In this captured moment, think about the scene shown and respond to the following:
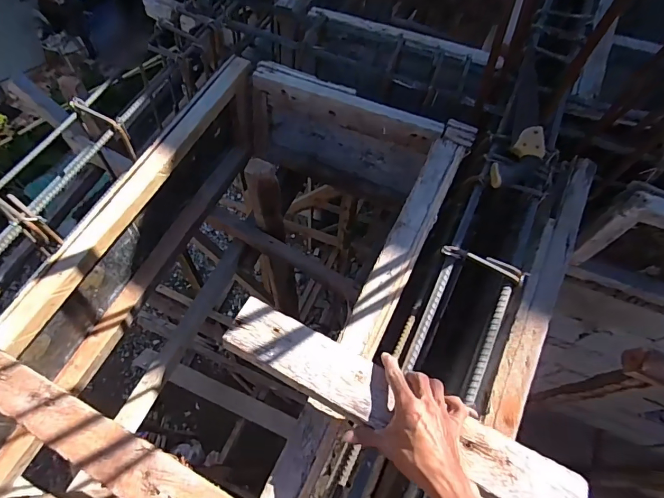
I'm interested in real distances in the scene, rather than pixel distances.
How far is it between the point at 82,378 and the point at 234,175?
2.124 ft

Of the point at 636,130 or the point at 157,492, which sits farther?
the point at 636,130

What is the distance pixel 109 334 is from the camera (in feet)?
2.900

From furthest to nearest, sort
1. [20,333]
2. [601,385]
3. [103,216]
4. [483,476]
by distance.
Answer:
1. [601,385]
2. [103,216]
3. [20,333]
4. [483,476]

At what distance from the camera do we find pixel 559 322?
5.577 feet

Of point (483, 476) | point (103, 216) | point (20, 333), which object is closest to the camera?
point (483, 476)

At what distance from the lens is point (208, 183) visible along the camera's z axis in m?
1.093

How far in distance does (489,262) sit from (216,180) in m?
0.740

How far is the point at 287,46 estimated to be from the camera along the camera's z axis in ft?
3.711

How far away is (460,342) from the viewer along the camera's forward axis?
36.86 inches

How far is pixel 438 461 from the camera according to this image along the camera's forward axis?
442 millimetres

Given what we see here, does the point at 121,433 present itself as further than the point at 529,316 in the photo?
No

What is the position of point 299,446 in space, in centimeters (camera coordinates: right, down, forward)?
(-4.9, 29.0, 59.2)

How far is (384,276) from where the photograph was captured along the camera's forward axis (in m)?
0.728

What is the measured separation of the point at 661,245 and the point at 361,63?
2.871 ft

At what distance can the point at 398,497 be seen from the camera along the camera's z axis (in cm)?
78.7

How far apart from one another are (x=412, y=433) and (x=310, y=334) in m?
0.174

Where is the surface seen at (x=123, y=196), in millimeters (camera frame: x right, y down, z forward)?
(-411, -103, 757)

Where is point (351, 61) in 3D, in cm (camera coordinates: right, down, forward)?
(4.8, -50.7, 110.4)

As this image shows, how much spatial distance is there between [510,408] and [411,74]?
2.527 ft

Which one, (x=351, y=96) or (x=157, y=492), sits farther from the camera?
(x=351, y=96)

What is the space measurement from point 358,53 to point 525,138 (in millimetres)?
498

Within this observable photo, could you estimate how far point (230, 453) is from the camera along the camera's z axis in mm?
2209
